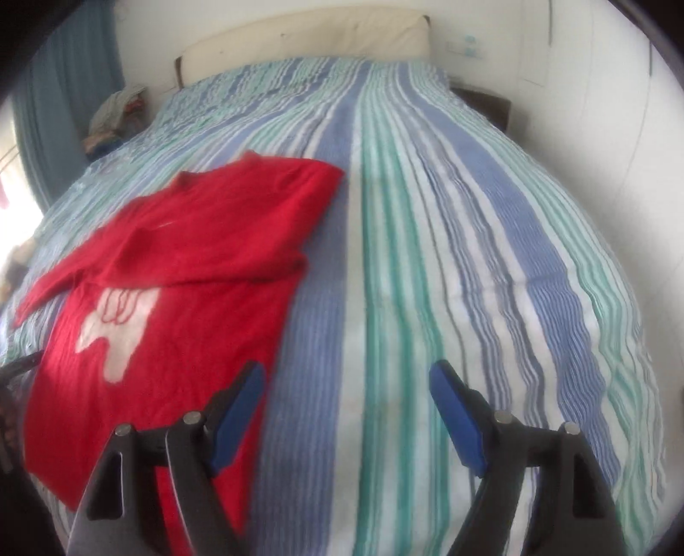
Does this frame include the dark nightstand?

yep

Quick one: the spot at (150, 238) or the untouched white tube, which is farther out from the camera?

no untouched white tube in this image

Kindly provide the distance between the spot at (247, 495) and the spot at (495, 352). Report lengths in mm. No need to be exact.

178

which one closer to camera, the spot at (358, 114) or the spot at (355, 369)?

spot at (355, 369)

